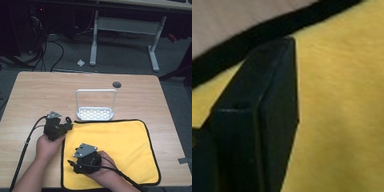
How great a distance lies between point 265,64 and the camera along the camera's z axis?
88mm

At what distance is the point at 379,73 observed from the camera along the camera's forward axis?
0.136m

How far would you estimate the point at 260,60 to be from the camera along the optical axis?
0.090 meters

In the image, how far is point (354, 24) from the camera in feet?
0.476

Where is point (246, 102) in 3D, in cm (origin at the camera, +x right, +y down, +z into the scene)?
(-0.7, 0.1, 7.3)

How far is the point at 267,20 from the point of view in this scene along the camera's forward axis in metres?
0.151

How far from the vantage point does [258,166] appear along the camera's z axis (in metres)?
0.074

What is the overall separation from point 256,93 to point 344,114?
59 millimetres

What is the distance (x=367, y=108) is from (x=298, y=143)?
1.03 inches

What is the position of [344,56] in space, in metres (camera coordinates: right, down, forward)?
(0.019, -0.013, 0.139)

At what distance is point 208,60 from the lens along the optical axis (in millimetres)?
146

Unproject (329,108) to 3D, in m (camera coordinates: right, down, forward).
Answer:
(0.013, 0.004, 0.131)

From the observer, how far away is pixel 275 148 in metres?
0.080

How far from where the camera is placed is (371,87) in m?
0.134
